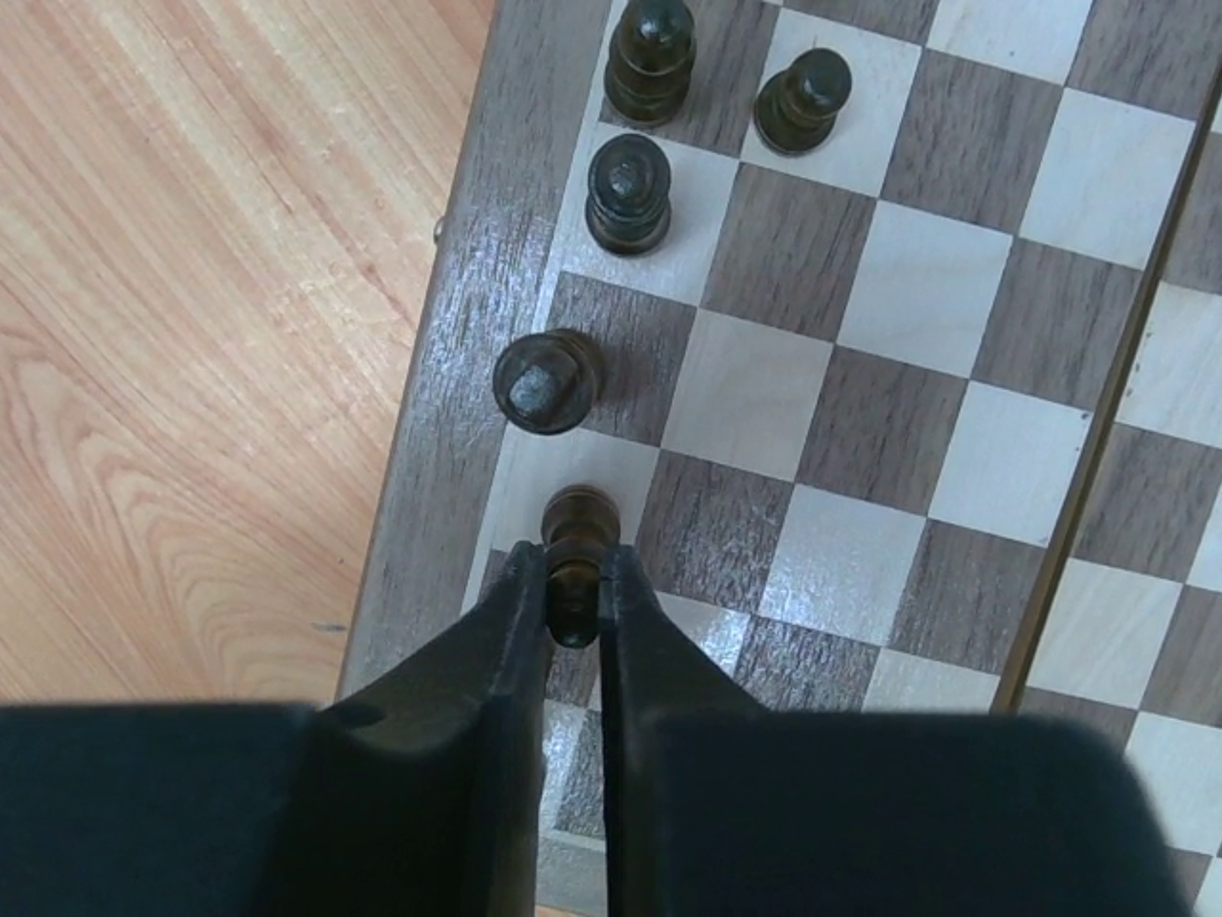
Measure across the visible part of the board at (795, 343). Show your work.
Real size: about 16.2 cm
Endpoints: (427, 318), (1189, 371)
Size in the image = sqrt((1189 - 427)^2 + (371 - 318)^2) = 764 px
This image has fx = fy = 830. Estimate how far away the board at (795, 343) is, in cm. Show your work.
Distance = focal length * real size / size in the image = 830 * 16.2 / 764 = 17.6 cm
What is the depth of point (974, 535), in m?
0.179
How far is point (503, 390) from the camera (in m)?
0.125
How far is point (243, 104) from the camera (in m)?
0.189
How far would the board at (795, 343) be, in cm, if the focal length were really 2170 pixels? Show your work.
Distance = focal length * real size / size in the image = 2170 * 16.2 / 764 = 46.0 cm
